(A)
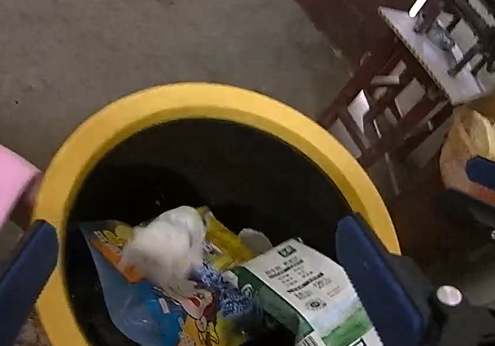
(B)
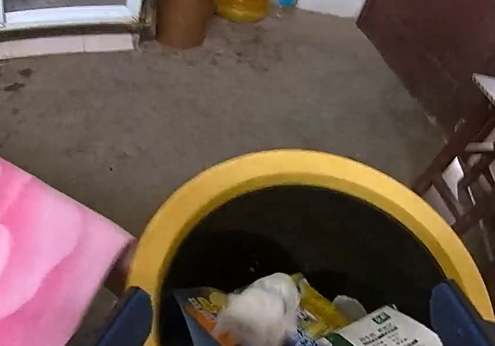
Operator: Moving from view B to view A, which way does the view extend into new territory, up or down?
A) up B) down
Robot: B
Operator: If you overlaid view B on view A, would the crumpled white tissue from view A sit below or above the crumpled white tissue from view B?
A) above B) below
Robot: A
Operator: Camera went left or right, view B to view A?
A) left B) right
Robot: B
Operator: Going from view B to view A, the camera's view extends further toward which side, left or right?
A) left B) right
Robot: B
